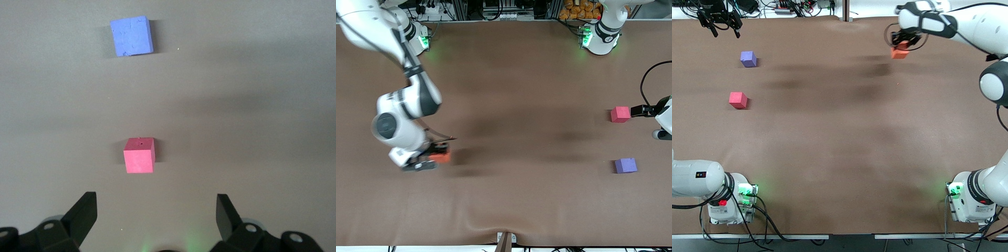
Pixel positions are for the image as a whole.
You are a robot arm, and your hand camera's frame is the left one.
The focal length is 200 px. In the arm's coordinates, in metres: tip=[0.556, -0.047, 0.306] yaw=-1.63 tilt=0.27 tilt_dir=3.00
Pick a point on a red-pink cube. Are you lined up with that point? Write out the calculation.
Red-pink cube: pixel (139, 155)
Going straight down, the gripper lands at: (167, 107)
Error right in the image ≈ -0.062 m
Error up in the image ≈ -0.093 m
Image right, in the arm's axes = (cos(yaw), sin(yaw)) = (cos(-1.63), sin(-1.63)) = (-0.059, -0.998)
Image up, in the arm's axes = (-sin(yaw), cos(yaw)) = (0.998, -0.059)
Move = error right × image right + error up × image up = -0.062 × (-0.059, -0.998) + (-0.093) × (0.998, -0.059) = (-0.089, 0.067) m
Target = tip + move = (0.556, -0.047) + (-0.089, 0.067) = (0.467, 0.020) m
Distance to move = √((-0.089)² + 0.067²) = 0.111 m
Lined up (within 0.02 m)? 0.111 ≥ 0.02, so no
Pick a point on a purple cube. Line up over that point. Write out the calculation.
Purple cube: pixel (132, 35)
Going straight down, the gripper lands at: (167, 107)
Error right in the image ≈ -0.056 m
Error up in the image ≈ 0.144 m
Image right, in the arm's axes = (cos(yaw), sin(yaw)) = (cos(-1.63), sin(-1.63)) = (-0.059, -0.998)
Image up, in the arm's axes = (-sin(yaw), cos(yaw)) = (0.998, -0.059)
Move = error right × image right + error up × image up = -0.056 × (-0.059, -0.998) + 0.144 × (0.998, -0.059) = (0.147, 0.047) m
Target = tip + move = (0.556, -0.047) + (0.147, 0.047) = (0.703, 0.000) m
Distance to move = √(0.147² + 0.047²) = 0.154 m
Lined up before the move (within 0.02 m)? 0.154 ≥ 0.02, so no
